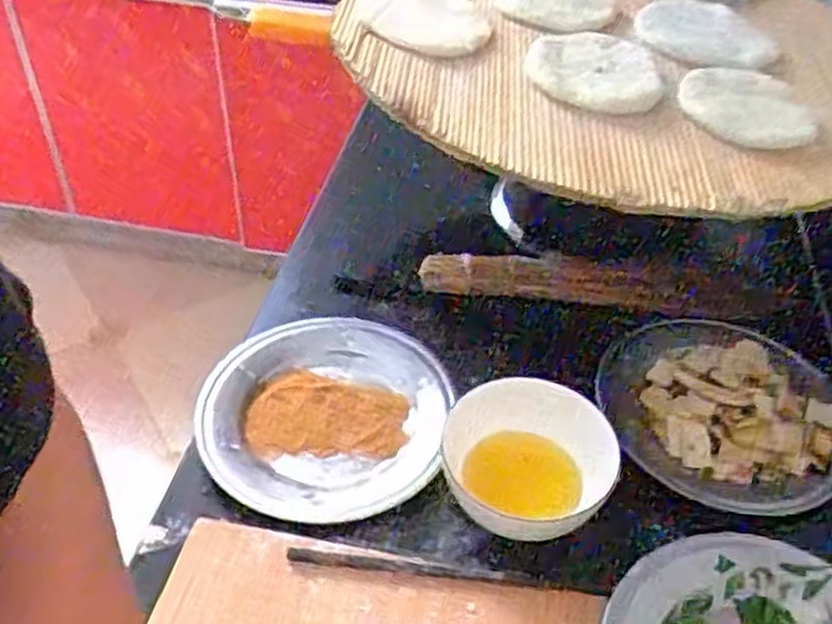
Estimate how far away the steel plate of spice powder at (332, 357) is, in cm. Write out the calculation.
Edge pixels: (194, 407), (452, 407)
Physical size ≈ 21.7 cm
Size in pixels = 452 - 194 = 258 px
Focal length ≈ 800 px
Depth = focal length · physical size / size in pixels = 800 · 21.7 / 258 = 67.3 cm
